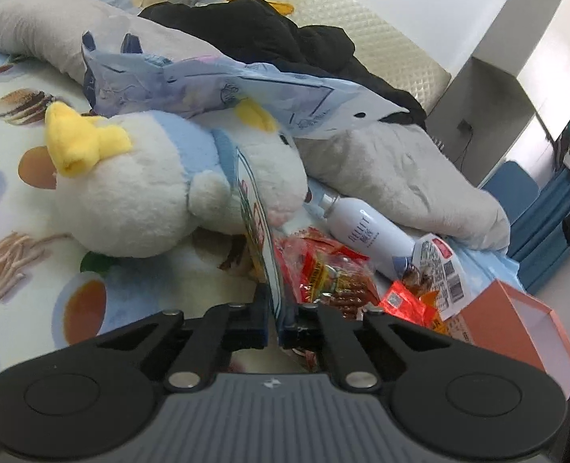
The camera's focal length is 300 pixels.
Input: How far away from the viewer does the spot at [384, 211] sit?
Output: Estimated at 18.7 in.
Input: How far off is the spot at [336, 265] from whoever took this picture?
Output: Somewhere near 9.1 in.
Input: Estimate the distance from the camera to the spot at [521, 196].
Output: Its depth is about 56.2 in.
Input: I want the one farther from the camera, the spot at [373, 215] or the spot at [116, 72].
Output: The spot at [373, 215] is further.
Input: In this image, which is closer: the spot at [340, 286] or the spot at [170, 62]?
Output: Going with the spot at [170, 62].
